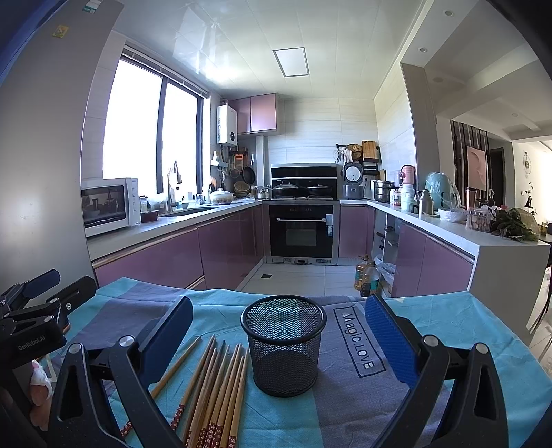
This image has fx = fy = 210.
Camera distance of the microwave at pixel (x=110, y=201)? Round it. Reply in plain English.

I'd say 0.7 m.

For my lab report, what is the width of the built-in oven at pixel (x=303, y=227)? Round it. Reply in plain English.

Probably around 0.8 m.

Tell me the distance from the viewpoint to the built-in oven at pixel (x=303, y=227). Round it. Reply in plain English.

Somewhere near 2.5 m.

